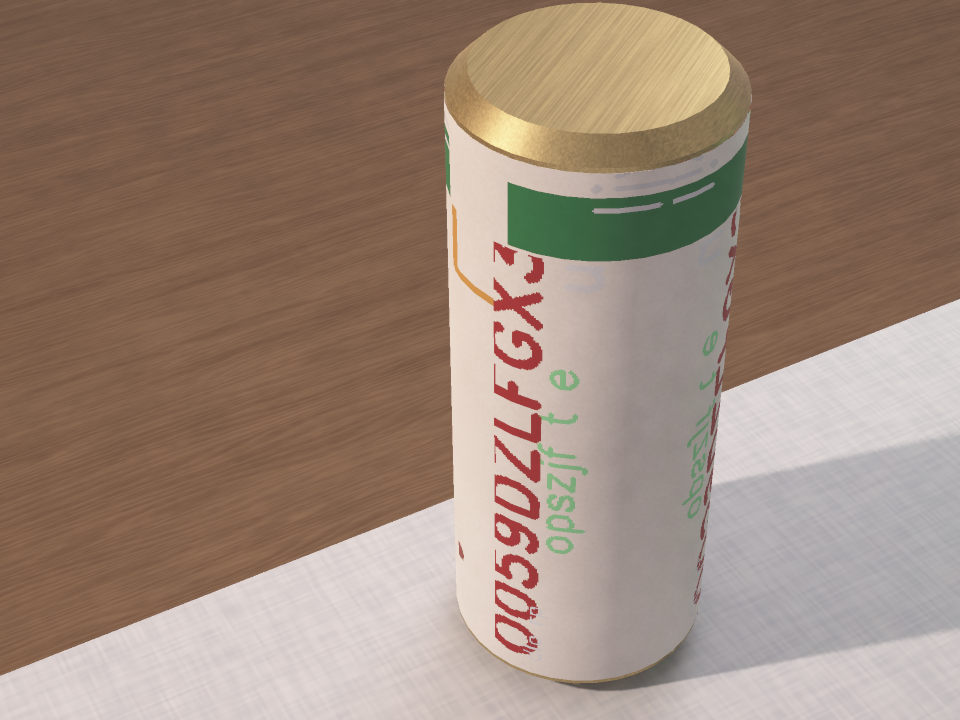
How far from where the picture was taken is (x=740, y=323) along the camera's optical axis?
193.0 centimetres

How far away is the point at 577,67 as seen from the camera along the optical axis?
0.29 meters

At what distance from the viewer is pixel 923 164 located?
2180 millimetres

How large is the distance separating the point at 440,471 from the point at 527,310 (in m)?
1.45

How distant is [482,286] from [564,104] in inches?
1.47

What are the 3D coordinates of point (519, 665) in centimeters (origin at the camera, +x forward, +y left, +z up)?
(35.9, -0.8, -6.4)

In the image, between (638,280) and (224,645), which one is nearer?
(638,280)

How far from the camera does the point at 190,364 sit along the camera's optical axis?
1.88 meters

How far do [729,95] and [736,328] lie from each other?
1.65 m

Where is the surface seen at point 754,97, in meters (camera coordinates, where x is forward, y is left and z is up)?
(2.311, -0.367, 0.351)

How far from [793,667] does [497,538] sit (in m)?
0.07

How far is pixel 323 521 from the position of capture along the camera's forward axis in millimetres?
1692

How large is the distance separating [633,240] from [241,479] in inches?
58.40

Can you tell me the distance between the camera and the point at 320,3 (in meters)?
2.53

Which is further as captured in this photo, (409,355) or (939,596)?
(409,355)

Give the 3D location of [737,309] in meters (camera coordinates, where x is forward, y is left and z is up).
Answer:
(1.950, -0.291, 0.057)

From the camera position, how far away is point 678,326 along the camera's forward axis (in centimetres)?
30.3

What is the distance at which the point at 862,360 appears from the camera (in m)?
0.45

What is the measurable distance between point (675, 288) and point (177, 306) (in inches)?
67.32

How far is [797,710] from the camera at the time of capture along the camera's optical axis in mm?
356

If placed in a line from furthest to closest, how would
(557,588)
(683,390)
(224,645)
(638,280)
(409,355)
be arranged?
(409,355) > (224,645) > (557,588) > (683,390) > (638,280)

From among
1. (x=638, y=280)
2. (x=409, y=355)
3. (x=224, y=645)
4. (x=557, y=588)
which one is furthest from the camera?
(x=409, y=355)

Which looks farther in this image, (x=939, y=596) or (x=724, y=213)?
(x=939, y=596)
